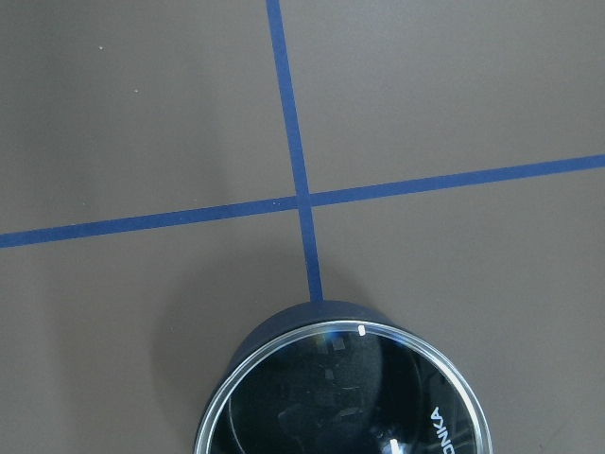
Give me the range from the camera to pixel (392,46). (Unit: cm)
34 cm
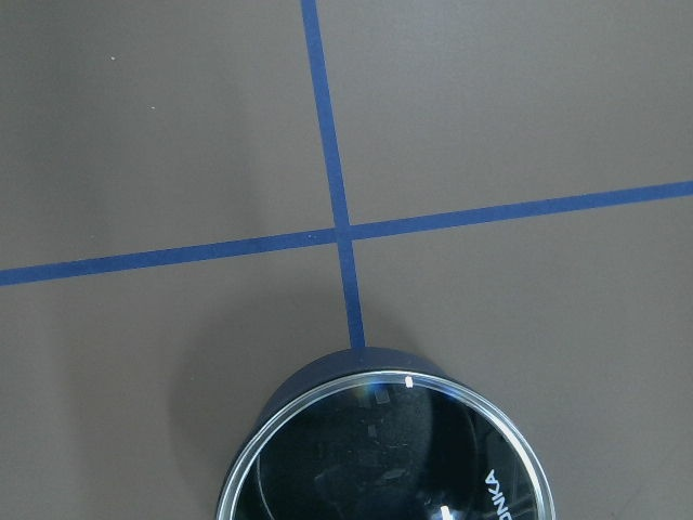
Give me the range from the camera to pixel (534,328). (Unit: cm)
35 cm
